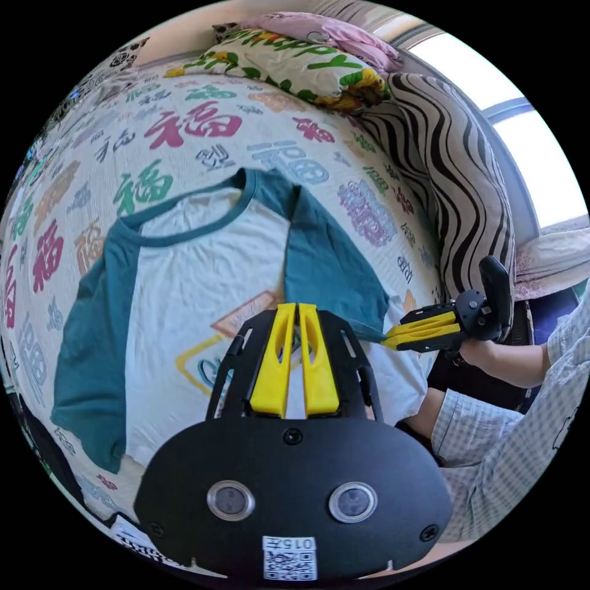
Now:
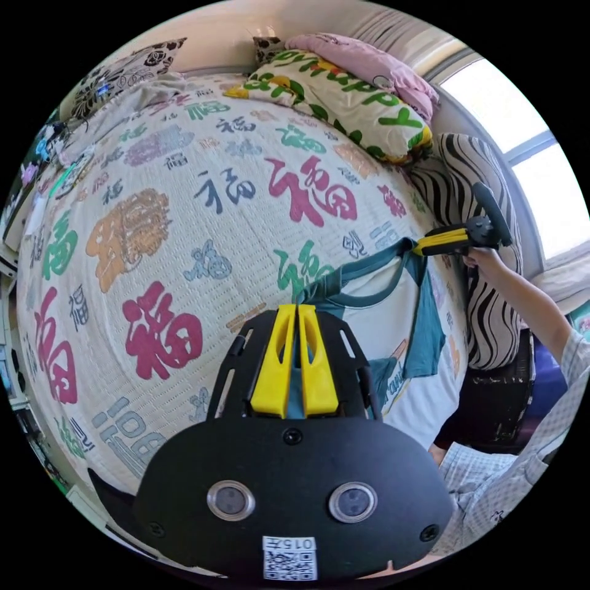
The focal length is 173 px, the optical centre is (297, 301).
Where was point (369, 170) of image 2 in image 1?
[289, 107]
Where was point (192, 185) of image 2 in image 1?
[96, 151]
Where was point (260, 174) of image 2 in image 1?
[146, 127]
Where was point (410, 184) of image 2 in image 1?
[358, 127]
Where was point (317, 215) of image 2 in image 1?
[179, 141]
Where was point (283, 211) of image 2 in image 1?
[147, 146]
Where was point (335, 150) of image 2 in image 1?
[247, 95]
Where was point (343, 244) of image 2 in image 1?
[198, 157]
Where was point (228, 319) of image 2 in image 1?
[76, 239]
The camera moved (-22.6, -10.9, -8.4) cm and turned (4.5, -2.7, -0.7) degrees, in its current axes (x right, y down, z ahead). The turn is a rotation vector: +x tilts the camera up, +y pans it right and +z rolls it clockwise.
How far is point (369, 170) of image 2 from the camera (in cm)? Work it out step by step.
Same point in image 1: (289, 107)
Lens distortion: too large to triangulate
Depth by eye ≈ 42.0 cm
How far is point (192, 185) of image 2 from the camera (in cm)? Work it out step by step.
Same point in image 1: (96, 151)
Lens distortion: too large to triangulate
Depth by eye ≈ 22.0 cm
